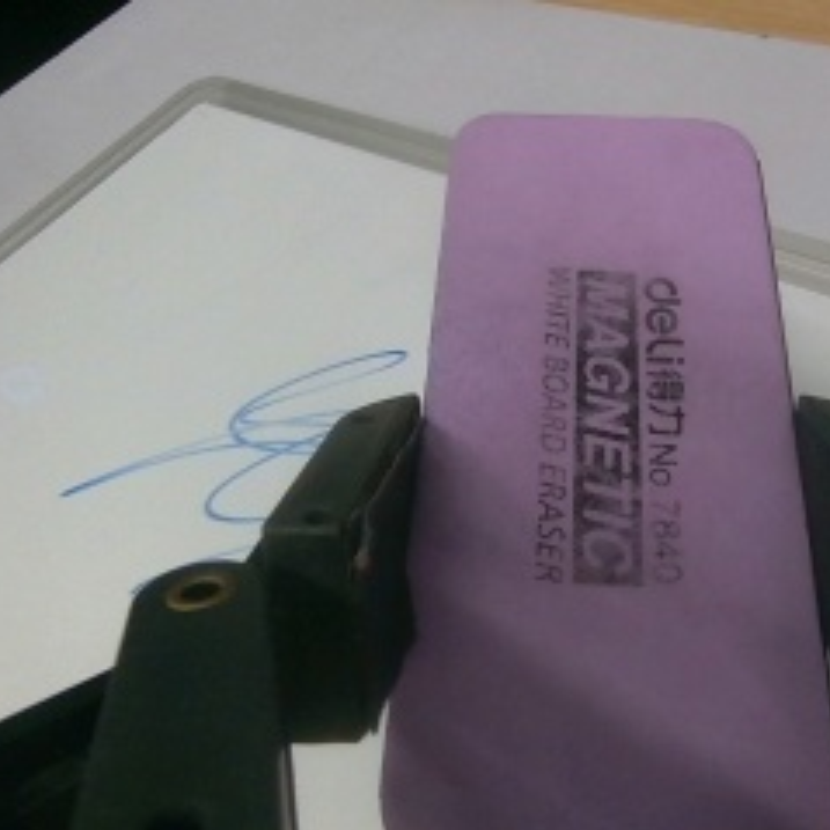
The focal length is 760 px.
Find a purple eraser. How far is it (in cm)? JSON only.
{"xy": [609, 706], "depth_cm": 8.0}
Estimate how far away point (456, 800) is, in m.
0.08
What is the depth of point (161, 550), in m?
0.21
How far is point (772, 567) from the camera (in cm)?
8.7
